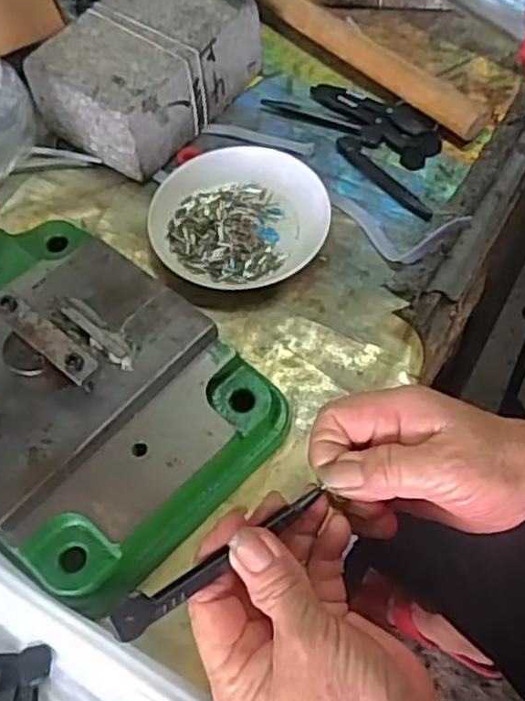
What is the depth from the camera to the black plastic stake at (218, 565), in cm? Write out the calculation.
Opposite edges: (114, 635), (319, 487)
Physical size parallel to the image plane ≈ 10.2 cm
Size in the image = √((319 − 114)² + (635 − 487)²) = 253 px
Focal length ≈ 730 px
Depth = focal length × physical size / size in the image = 730 × 10.2 / 253 = 29.4 cm
